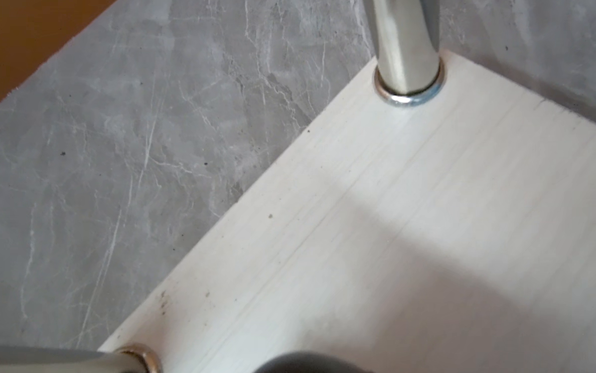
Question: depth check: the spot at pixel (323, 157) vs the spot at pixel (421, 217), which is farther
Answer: spot at pixel (323, 157)

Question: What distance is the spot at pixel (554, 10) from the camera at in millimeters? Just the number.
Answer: 209

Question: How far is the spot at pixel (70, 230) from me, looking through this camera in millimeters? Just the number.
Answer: 265

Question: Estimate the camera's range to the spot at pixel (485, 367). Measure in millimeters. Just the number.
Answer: 90

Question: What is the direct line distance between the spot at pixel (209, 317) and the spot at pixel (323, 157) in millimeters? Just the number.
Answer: 72

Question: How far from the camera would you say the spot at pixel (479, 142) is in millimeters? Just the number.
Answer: 121

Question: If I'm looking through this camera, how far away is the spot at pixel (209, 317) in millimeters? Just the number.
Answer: 128

